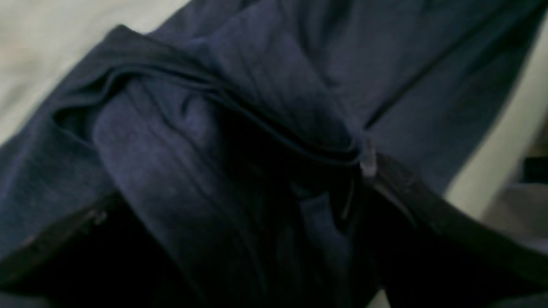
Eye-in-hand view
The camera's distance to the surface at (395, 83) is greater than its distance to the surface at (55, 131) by 20 mm.
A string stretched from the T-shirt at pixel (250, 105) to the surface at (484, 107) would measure 124 mm.
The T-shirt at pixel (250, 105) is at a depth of 117 mm.
